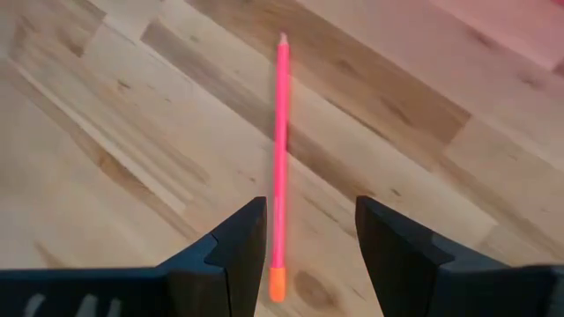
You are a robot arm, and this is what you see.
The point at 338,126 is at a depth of 19 centimetres.
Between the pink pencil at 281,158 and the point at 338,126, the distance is 4 centimetres.
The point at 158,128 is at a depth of 22 centimetres.
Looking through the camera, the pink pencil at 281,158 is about 20 centimetres away.
